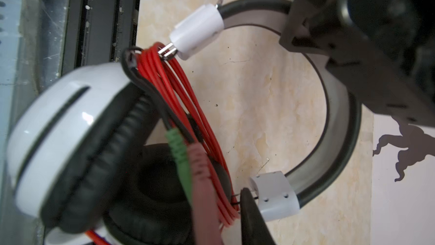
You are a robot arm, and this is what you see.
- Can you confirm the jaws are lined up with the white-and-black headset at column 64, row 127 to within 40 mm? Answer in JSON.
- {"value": false}
